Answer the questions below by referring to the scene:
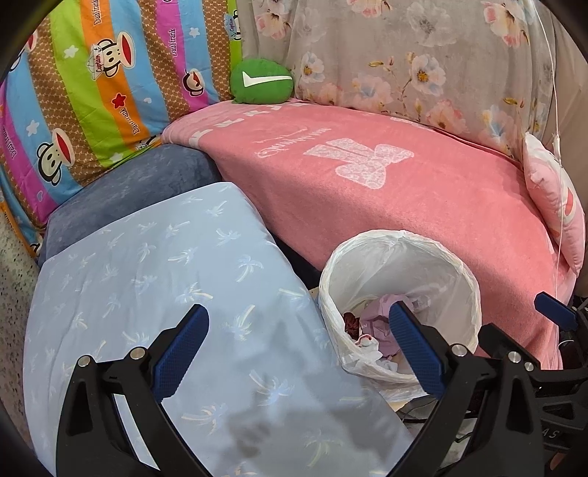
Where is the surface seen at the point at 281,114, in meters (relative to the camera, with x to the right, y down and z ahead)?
(-0.071, -0.511, 0.820)

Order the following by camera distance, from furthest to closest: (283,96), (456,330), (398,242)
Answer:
(283,96)
(398,242)
(456,330)

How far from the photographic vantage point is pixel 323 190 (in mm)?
439

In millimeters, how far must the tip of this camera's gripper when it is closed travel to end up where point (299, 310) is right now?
159

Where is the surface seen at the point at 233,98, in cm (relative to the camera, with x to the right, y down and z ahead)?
(-37.1, -80.2, 106.0)

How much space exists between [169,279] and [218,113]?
0.903 metres

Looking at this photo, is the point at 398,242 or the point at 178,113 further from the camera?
the point at 178,113

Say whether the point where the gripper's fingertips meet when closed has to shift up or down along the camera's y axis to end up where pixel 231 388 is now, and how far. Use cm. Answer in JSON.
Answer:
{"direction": "down", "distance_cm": 13.1}

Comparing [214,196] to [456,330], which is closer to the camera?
[456,330]

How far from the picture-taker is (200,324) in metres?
0.099

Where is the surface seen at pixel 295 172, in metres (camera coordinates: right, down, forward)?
(-0.008, -0.145, 0.470)

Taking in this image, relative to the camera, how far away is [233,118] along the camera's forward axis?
0.811 m

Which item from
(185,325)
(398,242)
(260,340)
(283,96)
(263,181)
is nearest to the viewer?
(185,325)

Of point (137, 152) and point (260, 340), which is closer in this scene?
point (260, 340)

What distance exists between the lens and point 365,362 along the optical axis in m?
0.208

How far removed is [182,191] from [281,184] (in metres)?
0.409

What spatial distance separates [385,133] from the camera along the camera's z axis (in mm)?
650

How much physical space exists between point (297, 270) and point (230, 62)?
114.5 cm

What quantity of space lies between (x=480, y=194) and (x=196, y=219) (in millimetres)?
645

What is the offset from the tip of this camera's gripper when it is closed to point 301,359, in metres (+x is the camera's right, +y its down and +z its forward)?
(0.003, 0.101, 0.101)

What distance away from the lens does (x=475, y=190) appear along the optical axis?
415mm

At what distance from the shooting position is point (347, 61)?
2.503 ft

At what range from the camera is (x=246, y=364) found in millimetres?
226

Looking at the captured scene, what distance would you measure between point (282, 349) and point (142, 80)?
1.082 metres

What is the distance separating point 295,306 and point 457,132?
0.917 m

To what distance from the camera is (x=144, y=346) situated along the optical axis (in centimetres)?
22.9

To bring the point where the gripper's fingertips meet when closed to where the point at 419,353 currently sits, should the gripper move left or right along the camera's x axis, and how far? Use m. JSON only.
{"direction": "right", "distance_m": 0.050}
